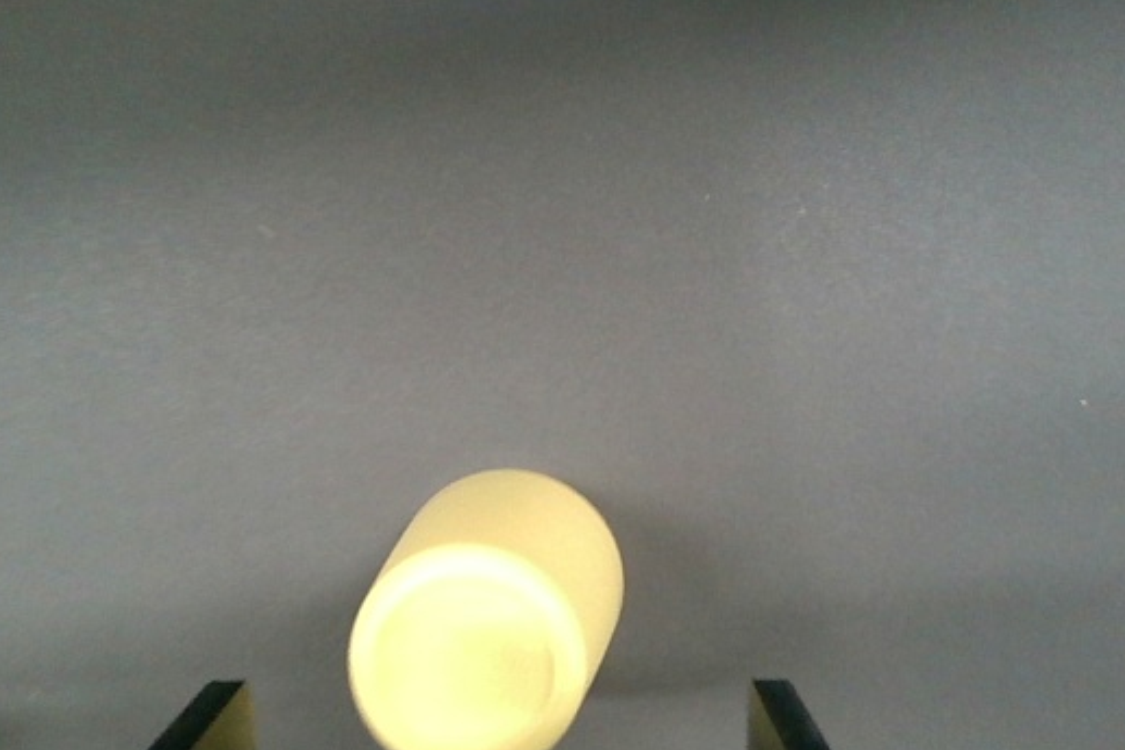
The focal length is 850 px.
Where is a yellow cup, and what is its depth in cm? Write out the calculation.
Location: (486, 618)
Edges: (381, 572), (591, 677)
Apparent size = √((591 - 381)² + (677 - 572)²) = 235 px
Actual size ≈ 5.7 cm
Distance from the camera = focal length · actual size / apparent size = 850 · 5.7 / 235 = 20.6 cm
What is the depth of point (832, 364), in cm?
27.3
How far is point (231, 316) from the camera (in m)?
0.284
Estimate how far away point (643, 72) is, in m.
0.274
